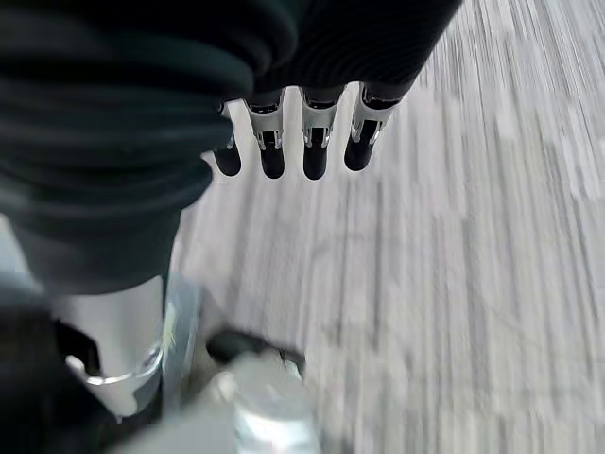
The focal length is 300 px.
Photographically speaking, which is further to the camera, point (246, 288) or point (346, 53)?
point (246, 288)

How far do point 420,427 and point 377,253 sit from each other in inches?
13.21

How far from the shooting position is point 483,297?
2.039 feet

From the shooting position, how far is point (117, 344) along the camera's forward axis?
81 mm

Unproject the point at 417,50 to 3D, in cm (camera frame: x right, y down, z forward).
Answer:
(2.7, -3.9, 6.2)

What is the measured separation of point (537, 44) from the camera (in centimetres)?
82.6

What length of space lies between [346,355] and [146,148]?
1.977 ft

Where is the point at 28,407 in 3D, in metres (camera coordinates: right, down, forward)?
(-0.115, 0.074, 0.131)

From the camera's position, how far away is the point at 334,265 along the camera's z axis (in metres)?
0.633

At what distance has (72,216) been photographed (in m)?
0.047

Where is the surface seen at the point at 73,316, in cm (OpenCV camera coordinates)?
(-4.9, 1.7, 6.9)

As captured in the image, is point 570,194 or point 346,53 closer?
point 346,53

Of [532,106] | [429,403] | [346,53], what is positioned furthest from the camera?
[532,106]

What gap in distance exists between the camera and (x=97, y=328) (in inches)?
2.91

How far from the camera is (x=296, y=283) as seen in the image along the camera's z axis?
620 mm

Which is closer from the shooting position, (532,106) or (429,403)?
(429,403)

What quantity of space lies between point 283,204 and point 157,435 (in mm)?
504

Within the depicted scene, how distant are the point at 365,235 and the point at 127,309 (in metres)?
0.618

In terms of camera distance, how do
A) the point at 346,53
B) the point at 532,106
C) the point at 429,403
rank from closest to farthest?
the point at 346,53
the point at 429,403
the point at 532,106

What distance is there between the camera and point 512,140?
735 millimetres

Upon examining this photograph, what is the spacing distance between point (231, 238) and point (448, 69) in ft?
2.381

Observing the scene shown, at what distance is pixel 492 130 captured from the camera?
734 millimetres

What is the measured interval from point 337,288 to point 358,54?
0.582 metres
